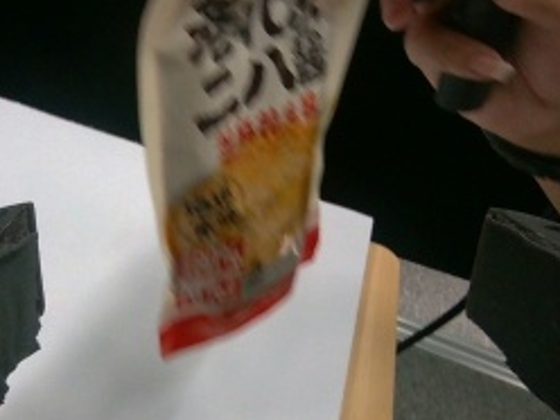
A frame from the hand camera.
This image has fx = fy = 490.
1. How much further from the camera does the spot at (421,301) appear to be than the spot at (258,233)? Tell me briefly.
131.3 cm, approximately.
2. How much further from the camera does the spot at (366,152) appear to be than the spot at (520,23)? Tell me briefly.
98.2 cm, approximately.
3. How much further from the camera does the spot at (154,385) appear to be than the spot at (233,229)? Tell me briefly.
14.3 cm, approximately.
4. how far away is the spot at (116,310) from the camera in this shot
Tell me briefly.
About 33.3 cm from the camera.
